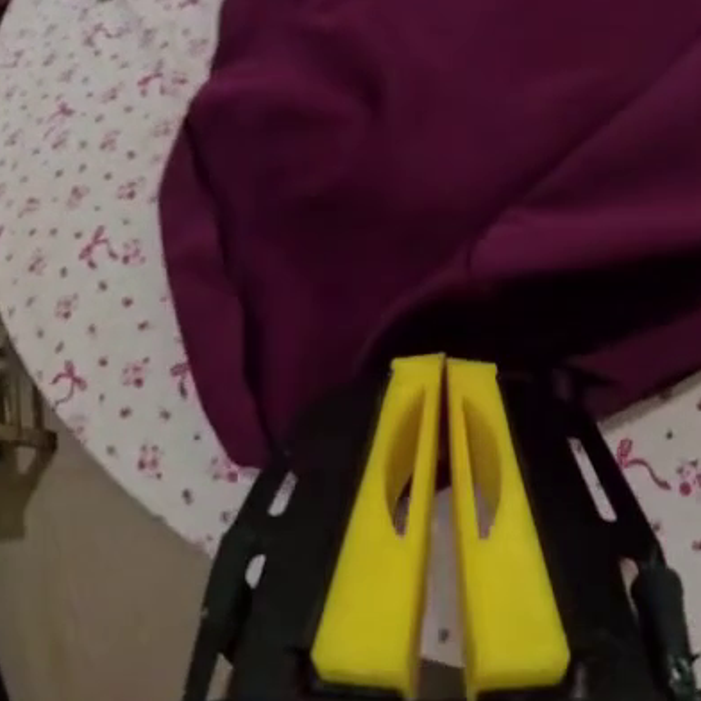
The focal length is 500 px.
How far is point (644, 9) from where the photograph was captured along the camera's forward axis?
8.07 inches

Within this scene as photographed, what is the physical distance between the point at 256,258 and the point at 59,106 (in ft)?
0.797

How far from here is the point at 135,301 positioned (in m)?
0.260

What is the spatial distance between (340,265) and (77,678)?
1400 millimetres

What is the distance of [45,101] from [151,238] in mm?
195

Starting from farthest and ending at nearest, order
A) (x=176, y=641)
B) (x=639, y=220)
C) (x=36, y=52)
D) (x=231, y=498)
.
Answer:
(x=176, y=641) > (x=36, y=52) > (x=231, y=498) > (x=639, y=220)

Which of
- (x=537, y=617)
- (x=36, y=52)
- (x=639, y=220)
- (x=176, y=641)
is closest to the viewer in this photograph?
(x=537, y=617)

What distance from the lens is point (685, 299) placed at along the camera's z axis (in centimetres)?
17.0

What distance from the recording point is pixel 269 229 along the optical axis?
0.230 m

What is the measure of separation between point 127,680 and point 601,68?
4.583 ft

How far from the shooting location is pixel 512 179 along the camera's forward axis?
19.9cm

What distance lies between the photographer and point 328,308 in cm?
21.6

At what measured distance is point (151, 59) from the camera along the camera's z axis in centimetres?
30.4

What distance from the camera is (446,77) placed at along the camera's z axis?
0.732 feet

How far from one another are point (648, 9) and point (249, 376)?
0.278 metres

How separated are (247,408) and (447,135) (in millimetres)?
147

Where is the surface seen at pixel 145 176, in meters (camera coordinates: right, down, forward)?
(-0.123, -0.101, 0.278)

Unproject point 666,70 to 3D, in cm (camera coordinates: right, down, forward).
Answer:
(14.7, -14.0, 19.1)

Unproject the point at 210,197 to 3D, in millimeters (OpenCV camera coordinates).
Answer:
(-68, -72, 232)

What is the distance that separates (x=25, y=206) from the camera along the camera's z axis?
0.307m

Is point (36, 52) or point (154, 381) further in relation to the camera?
point (36, 52)

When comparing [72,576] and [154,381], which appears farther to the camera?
[72,576]

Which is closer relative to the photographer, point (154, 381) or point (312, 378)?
point (312, 378)
